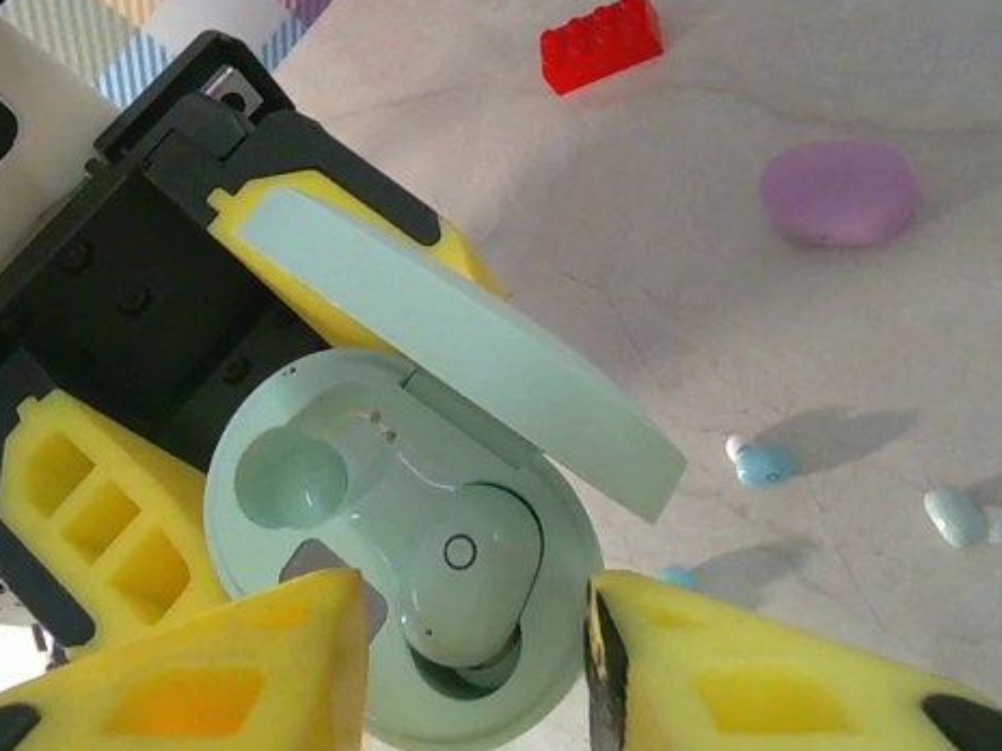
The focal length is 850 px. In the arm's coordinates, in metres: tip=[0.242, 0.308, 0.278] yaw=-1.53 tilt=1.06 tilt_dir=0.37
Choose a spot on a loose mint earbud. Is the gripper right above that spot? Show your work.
Loose mint earbud: at (955, 519)
Going straight down, the gripper lands at: (502, 622)
Error right in the picture ≈ 0.046 m
Error up in the picture ≈ 0.060 m
Picture right, in the arm's axes = (cos(yaw), sin(yaw)) = (cos(-1.53), sin(-1.53)) = (0.041, -0.999)
Picture up, in the arm's axes = (-sin(yaw), cos(yaw)) = (0.999, 0.041)
Move = error right · picture right + error up · picture up = 0.046 · (0.041, -0.999) + 0.060 · (0.999, 0.041) = (0.062, -0.043) m
Target = tip + move = (0.242, 0.308) + (0.062, -0.043) = (0.304, 0.265) m
Length of the move = √(0.062² + (-0.043)²) = 0.075 m
Lined up (within 0.02 m)? 0.075 ≥ 0.02, so no
